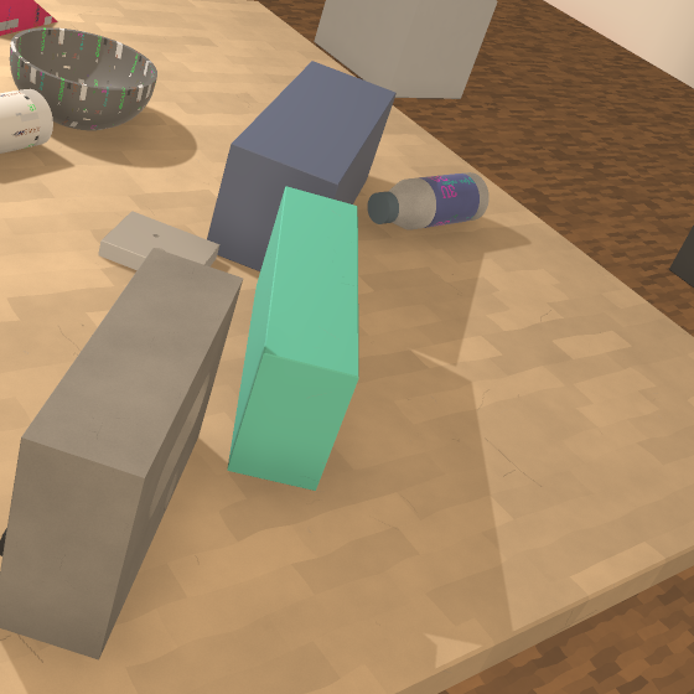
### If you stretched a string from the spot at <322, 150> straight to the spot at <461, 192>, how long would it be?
21.2 cm.

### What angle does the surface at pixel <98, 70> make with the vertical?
27°.

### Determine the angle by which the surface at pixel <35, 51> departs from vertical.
12°.

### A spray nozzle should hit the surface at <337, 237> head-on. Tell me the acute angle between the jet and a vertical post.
0°.

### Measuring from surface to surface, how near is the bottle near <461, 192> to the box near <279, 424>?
15.3 cm.

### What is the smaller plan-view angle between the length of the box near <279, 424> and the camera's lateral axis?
90°.

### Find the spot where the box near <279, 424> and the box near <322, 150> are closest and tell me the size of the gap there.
1.6 cm.

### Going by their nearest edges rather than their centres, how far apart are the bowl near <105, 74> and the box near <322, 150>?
12.3 cm.

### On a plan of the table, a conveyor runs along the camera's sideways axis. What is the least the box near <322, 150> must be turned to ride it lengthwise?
77°.

